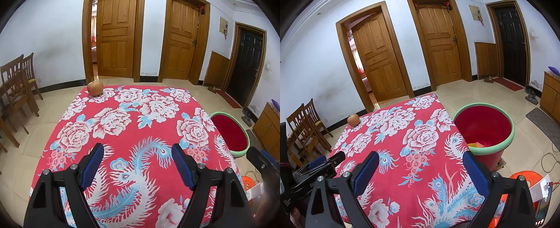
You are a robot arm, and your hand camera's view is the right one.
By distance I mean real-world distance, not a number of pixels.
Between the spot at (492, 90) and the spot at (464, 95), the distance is 0.58 m.
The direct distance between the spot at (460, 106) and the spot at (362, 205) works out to 1.47 m.
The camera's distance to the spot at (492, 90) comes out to 1.57 m.
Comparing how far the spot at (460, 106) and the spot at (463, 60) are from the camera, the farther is the spot at (463, 60).
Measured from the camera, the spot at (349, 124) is 0.48 m away.
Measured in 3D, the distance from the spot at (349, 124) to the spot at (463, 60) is 2.36 m.
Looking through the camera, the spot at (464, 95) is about 1.61 m away.
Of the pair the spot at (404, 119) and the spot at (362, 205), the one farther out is the spot at (404, 119).
